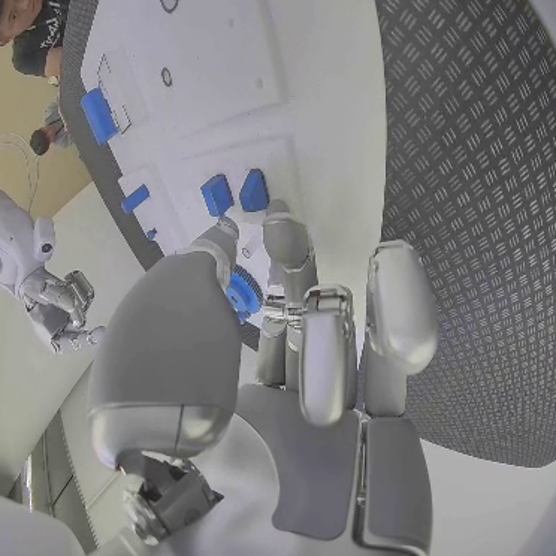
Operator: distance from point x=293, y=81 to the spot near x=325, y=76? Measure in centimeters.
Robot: 1.6
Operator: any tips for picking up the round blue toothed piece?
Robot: grip it gently by opposite sides of its rim so the teeth don't get damaged.
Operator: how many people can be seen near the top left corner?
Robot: there's one person there.
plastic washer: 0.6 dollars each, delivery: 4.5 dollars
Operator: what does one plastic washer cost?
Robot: one plastic washer costs 0.6 dollars.
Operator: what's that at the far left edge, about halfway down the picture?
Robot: it's another robot hand and arm, in white and grey.
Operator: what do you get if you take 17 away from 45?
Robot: you get 28.
